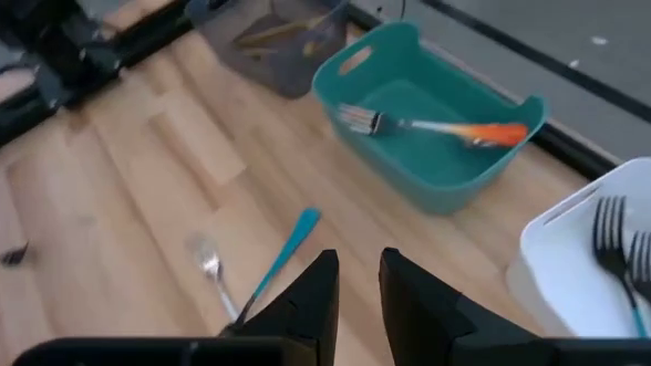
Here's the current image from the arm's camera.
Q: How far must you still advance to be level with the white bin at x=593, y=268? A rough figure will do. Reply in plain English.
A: About 176 mm along the axis.
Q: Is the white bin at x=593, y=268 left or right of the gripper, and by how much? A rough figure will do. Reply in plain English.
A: Best guess: 223 mm to the right.
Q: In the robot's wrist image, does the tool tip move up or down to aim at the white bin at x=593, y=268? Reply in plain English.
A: Should be down.
